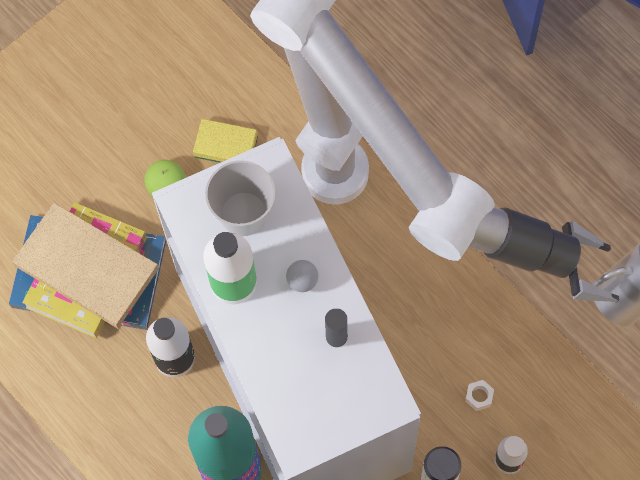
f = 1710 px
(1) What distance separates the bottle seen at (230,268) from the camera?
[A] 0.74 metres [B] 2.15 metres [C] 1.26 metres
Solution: [B]
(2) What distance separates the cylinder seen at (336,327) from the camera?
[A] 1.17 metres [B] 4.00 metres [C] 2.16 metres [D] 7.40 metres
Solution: [C]
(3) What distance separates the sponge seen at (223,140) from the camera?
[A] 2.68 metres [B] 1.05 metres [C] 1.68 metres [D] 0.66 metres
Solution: [A]
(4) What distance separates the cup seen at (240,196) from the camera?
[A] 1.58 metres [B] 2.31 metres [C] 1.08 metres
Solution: [B]
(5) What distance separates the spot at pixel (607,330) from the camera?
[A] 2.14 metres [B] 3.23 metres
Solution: [B]
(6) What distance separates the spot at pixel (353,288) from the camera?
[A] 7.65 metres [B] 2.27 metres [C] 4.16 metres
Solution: [B]
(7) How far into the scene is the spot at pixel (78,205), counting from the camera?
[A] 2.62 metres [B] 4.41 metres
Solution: [A]
